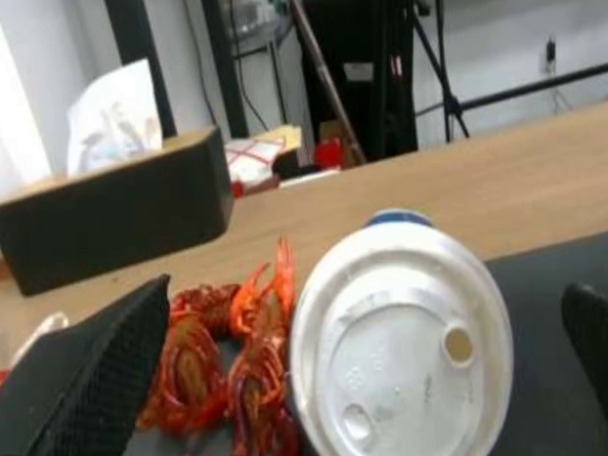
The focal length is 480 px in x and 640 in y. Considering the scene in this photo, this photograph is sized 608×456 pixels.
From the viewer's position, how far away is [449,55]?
98.32 inches

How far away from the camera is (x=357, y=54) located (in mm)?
2446

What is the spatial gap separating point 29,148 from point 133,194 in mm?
186

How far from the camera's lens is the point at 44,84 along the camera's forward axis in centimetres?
61.3

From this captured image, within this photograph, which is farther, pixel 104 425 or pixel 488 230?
pixel 488 230

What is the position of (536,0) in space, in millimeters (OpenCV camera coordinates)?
(1163, -851, 2390)

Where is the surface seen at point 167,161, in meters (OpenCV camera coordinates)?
(-0.134, -0.048, 0.484)

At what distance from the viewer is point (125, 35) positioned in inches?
26.48

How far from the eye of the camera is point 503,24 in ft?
8.00

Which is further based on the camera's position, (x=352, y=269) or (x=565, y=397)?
(x=565, y=397)

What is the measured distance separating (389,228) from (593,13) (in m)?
2.75

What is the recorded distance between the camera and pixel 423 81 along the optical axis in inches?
93.72

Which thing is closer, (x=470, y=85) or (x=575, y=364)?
(x=575, y=364)

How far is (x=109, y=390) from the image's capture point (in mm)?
91

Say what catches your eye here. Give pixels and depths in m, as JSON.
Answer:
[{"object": "tipped cup", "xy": [401, 372], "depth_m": 0.181}]

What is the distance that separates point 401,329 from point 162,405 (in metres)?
0.16

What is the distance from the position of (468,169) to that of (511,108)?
234.2 centimetres

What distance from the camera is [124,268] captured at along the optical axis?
51.2 centimetres
